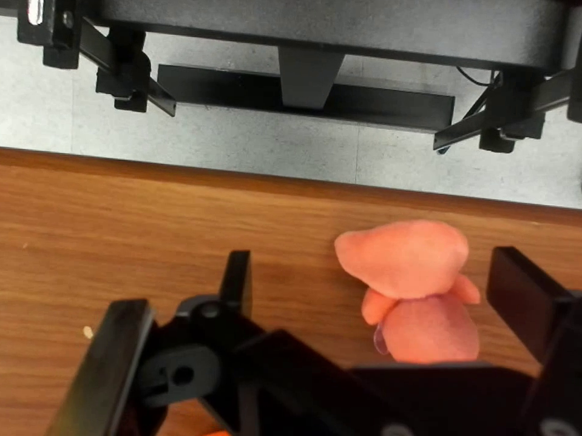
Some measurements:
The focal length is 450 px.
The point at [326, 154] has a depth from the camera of 93.7 centimetres.
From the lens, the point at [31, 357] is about 20.5 centimetres away.
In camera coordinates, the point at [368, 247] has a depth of 17.5 centimetres.
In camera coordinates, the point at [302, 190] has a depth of 19.9 centimetres.
